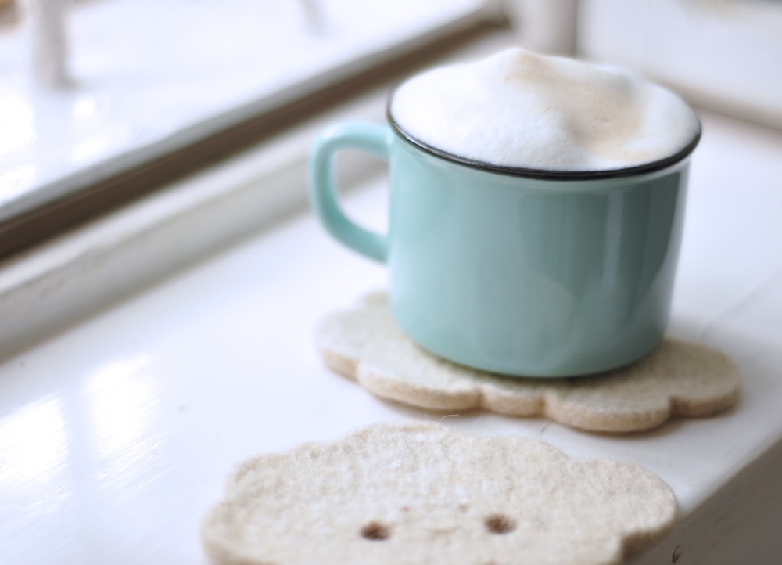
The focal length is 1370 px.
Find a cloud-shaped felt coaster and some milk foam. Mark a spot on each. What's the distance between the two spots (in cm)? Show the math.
Cloud-shaped felt coaster: at (554, 399), depth ≈ 39.7 cm
Milk foam: at (543, 114), depth ≈ 37.8 cm
Difference in the image plane ≈ 8.0 cm
Depth difference = 39.7 − 37.8 = 1.9 cm
Total distance = √(difference in the image plane² + depth difference²) = √(8.0² + 1.9²) = 8.2 cm
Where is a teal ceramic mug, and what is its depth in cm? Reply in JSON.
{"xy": [516, 252], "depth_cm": 38.0}
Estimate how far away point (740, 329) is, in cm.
44.0
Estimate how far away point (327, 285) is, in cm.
47.2
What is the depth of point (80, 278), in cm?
45.4
